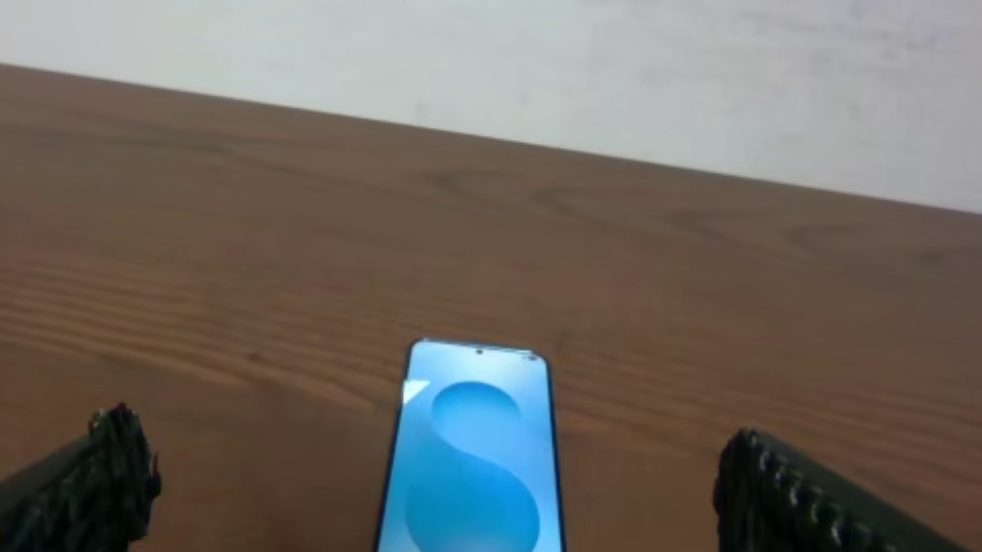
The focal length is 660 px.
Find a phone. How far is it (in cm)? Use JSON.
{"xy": [467, 538], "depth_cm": 25.9}
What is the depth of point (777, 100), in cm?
57.9
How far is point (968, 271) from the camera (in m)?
0.51
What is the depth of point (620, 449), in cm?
31.8
